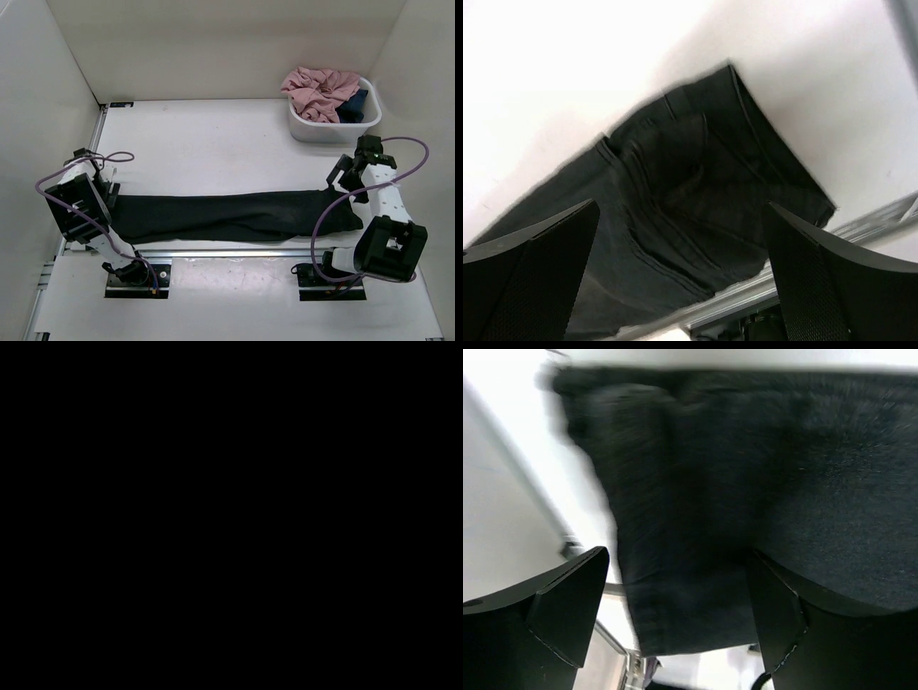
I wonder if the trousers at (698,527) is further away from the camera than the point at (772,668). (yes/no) yes
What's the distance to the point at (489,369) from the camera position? 12.0 cm
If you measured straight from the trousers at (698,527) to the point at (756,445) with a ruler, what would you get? 4.7 cm
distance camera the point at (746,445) 10.7 cm
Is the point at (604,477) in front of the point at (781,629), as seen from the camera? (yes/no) no
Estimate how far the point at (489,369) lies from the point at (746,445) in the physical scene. 11.6 cm
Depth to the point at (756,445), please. 10.7 cm
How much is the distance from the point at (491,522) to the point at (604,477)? 15.4 cm
